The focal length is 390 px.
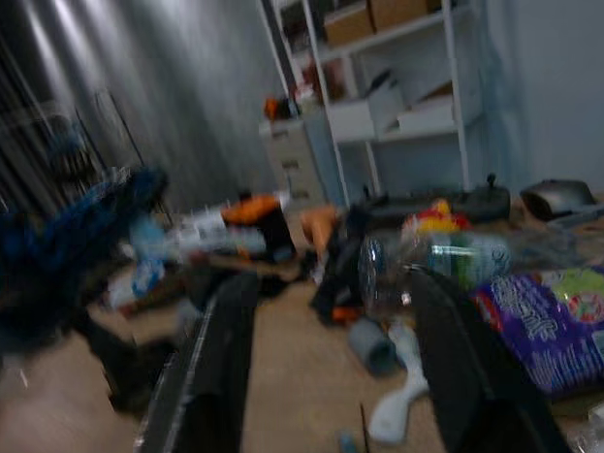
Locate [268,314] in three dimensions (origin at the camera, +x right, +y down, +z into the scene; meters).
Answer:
(-0.042, 0.109, 0.490)

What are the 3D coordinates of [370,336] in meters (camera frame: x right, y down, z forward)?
(0.058, 0.092, 0.333)

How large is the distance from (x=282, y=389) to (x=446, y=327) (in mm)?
297

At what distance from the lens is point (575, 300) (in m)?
0.223

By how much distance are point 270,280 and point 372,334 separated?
214 mm

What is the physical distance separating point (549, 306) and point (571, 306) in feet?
0.036

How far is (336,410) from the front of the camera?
0.973 feet

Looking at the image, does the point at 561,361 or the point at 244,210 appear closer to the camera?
the point at 561,361

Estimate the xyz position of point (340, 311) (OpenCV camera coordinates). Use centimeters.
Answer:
(3.8, 8.4, 38.9)

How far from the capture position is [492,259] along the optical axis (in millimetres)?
277

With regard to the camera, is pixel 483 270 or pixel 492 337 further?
pixel 483 270

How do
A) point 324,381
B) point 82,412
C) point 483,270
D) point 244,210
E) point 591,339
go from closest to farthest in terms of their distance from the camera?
point 591,339 < point 483,270 < point 324,381 < point 82,412 < point 244,210

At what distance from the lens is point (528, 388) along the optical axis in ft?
0.214

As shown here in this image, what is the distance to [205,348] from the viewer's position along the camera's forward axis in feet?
0.233

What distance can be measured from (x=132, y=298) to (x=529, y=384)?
61.2 centimetres

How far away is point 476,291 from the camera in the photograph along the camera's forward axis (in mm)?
263

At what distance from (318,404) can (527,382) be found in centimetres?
27.2

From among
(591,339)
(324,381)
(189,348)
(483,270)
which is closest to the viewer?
(189,348)

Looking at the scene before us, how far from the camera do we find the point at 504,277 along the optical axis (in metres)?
0.263

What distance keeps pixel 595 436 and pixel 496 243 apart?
125 millimetres

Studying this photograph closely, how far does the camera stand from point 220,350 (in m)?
0.071

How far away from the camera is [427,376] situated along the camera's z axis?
0.090 m
